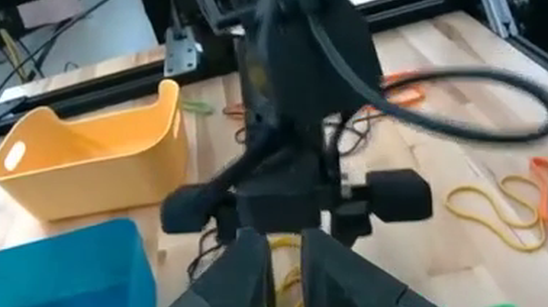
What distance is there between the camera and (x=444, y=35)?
656 millimetres

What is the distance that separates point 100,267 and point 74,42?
3397mm

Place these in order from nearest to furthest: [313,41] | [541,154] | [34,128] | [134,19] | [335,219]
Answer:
[313,41]
[335,219]
[541,154]
[34,128]
[134,19]

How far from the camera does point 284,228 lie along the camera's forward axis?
27.7 centimetres

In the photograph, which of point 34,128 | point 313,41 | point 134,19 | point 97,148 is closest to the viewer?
point 313,41

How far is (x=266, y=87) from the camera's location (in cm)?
24.7

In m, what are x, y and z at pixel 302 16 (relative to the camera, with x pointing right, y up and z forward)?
(0.014, 0.068, 0.237)

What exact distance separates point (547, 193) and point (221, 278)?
1.324 ft

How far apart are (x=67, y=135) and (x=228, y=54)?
0.842ft

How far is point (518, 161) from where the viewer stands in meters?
0.44

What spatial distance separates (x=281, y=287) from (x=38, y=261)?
0.21 m

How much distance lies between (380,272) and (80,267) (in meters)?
0.38

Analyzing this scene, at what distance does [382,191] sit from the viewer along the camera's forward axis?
0.31m

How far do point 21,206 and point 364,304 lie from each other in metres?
0.51

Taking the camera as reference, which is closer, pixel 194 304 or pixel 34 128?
pixel 194 304

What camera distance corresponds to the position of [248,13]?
28.2 centimetres

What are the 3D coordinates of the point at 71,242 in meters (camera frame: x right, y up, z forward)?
(-0.173, -0.076, 0.386)

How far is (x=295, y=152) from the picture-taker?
28.0 centimetres

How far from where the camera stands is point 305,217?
27.3 cm

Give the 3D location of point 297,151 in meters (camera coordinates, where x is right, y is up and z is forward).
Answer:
(0.014, 0.001, 0.280)

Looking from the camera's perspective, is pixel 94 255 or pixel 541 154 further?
pixel 541 154

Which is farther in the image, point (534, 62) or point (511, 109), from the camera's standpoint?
point (534, 62)

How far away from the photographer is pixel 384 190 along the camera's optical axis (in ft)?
1.02
